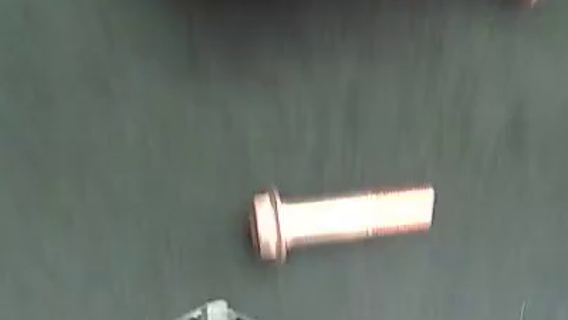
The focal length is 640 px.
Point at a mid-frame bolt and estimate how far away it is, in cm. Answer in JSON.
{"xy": [342, 219], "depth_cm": 23.4}
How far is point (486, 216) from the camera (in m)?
0.248
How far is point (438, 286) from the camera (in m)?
0.252
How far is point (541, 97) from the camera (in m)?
0.240
